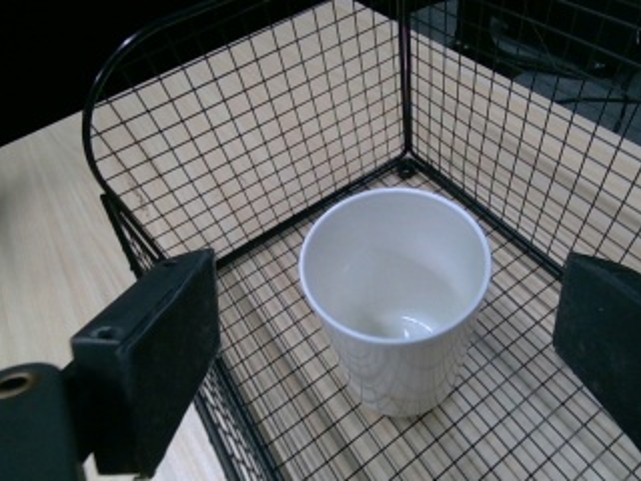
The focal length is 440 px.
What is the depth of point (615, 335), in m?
0.078
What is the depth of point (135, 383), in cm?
6.1
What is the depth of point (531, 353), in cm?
24.7
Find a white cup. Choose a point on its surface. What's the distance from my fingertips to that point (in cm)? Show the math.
Where the fingertips would meet: at (378, 265), depth ≈ 11.2 cm
White cup: at (395, 255), depth ≈ 22.1 cm
Forward = object depth - fingertip depth = 22.1 - 11.2 = 10.9 cm
Right of the fingertips ≈ 1.7 cm
Down from the fingertips ≈ 0.1 cm
Distance = sqrt(forward^2 + right^2 + down^2) = sqrt(10.9^2 + 1.7^2 + 0.1^2) = 11.0 cm
